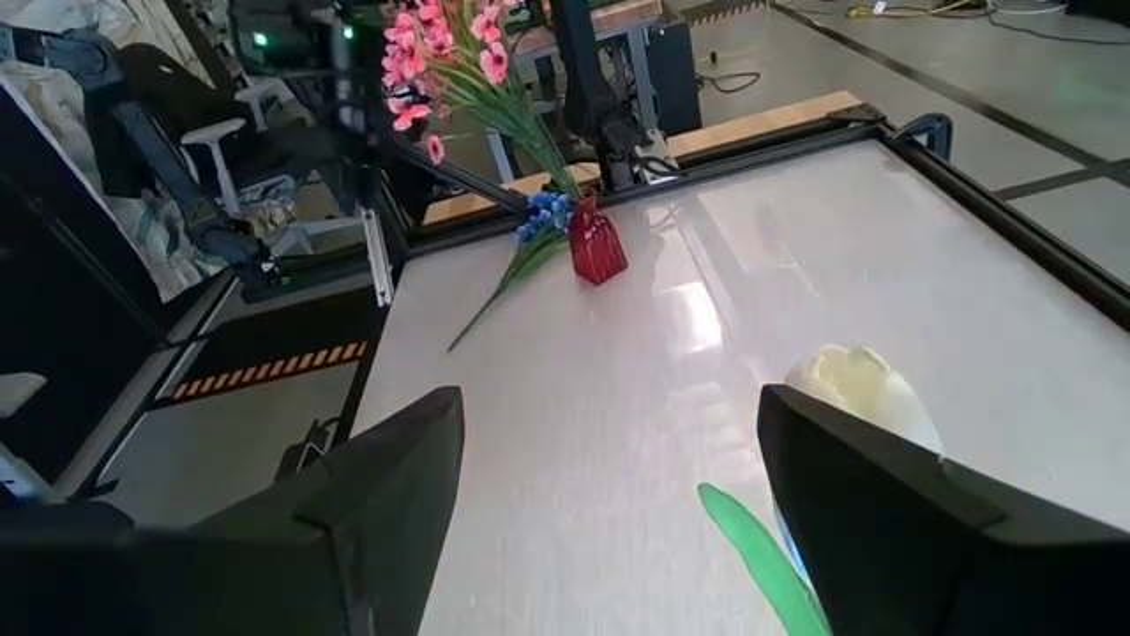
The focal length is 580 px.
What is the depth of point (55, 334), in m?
2.204
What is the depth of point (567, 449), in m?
0.530
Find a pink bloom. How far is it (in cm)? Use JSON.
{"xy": [491, 59], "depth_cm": 52.4}
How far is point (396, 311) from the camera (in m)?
0.792
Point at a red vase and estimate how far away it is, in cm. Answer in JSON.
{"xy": [594, 241], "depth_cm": 69.0}
